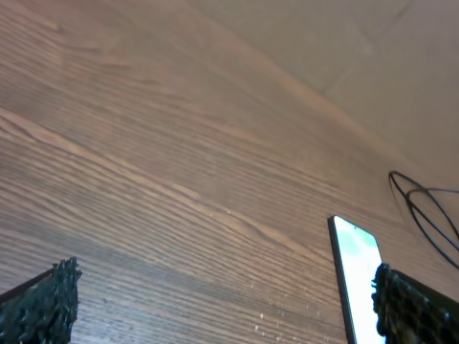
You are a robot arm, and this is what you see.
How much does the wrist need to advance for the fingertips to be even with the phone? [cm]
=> around 18.5 cm
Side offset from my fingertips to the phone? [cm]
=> 13.7 cm right
